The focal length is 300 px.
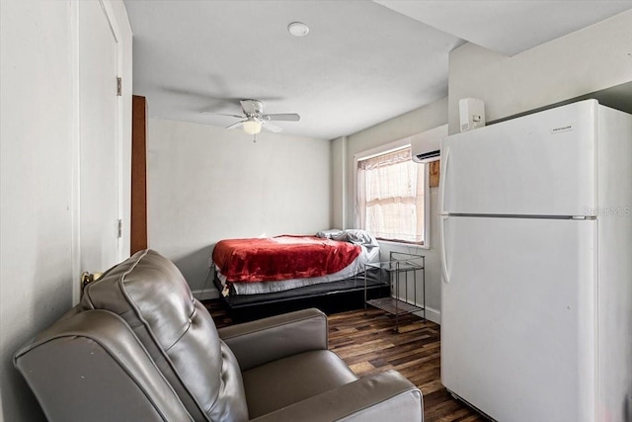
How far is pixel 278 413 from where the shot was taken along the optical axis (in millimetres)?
834

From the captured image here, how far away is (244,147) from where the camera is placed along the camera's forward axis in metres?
4.55

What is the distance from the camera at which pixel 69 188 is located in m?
0.91

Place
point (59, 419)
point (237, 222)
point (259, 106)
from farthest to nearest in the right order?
point (237, 222) > point (259, 106) > point (59, 419)

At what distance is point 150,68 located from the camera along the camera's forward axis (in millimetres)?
2592

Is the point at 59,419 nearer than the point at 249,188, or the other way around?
the point at 59,419

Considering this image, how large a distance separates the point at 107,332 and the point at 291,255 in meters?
2.81

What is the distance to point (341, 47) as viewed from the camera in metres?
2.26

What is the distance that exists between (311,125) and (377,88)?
1.46 m

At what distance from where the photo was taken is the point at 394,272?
376 centimetres

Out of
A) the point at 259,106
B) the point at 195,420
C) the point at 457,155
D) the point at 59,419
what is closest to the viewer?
the point at 59,419

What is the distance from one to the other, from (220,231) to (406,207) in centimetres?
261

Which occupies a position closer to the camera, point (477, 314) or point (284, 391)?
point (284, 391)

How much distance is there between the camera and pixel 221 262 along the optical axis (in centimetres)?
357

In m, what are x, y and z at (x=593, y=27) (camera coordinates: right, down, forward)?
(1.45, -0.96, 1.59)

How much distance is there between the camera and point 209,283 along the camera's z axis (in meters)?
4.31

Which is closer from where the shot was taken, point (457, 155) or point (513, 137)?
point (513, 137)

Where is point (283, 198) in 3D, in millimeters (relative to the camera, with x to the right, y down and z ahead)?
(-514, -205, 4863)

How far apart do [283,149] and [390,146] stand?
1.75m

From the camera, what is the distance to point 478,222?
173cm

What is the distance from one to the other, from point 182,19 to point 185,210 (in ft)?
9.01

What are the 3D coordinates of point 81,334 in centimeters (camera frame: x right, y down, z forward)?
(-44, 23, 56)

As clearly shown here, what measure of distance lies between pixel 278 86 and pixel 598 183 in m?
2.54
